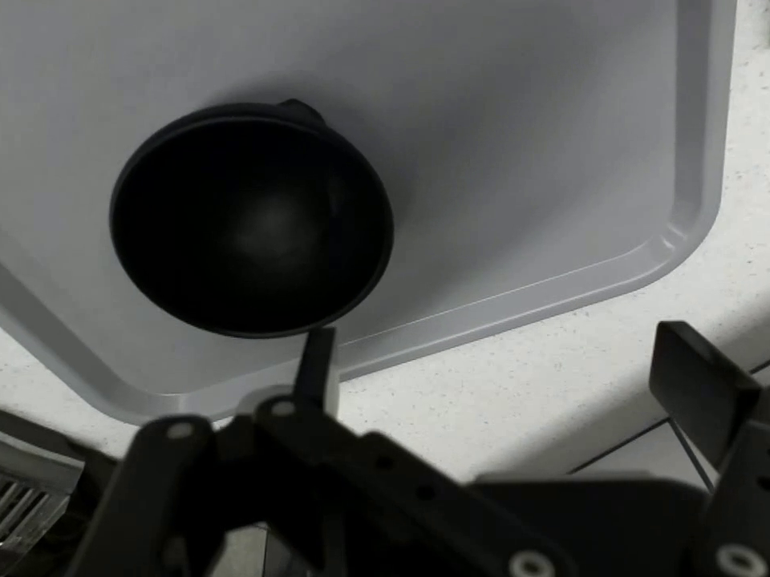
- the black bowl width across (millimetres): 120
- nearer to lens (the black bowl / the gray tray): black bowl
